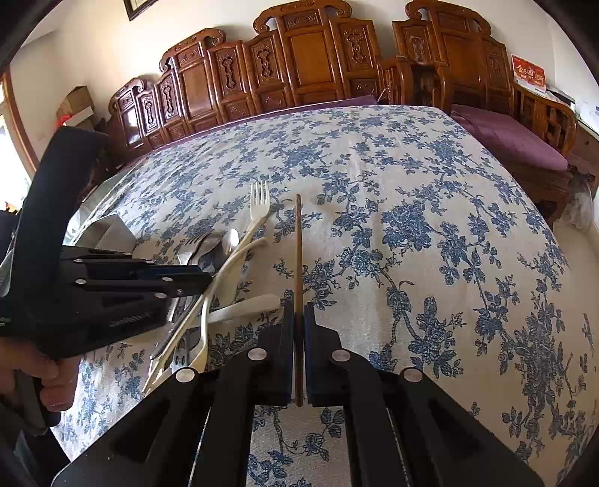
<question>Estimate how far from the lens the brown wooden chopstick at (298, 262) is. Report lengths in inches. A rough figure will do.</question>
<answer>7 inches</answer>
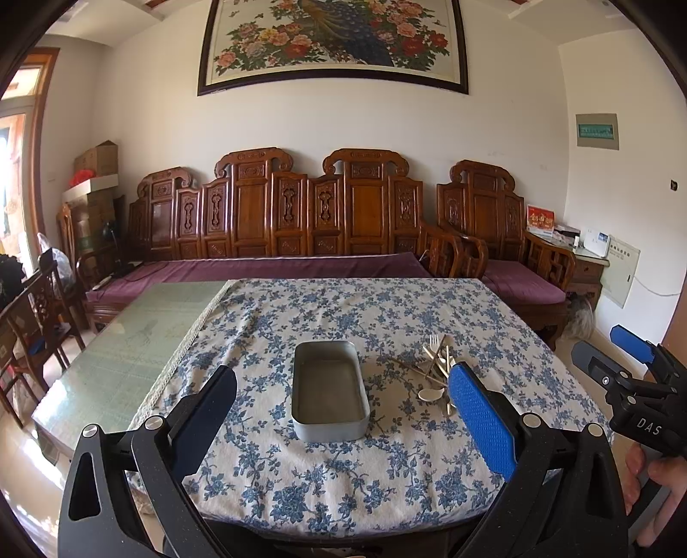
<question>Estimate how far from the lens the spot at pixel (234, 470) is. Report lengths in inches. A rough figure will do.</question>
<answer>12 inches</answer>
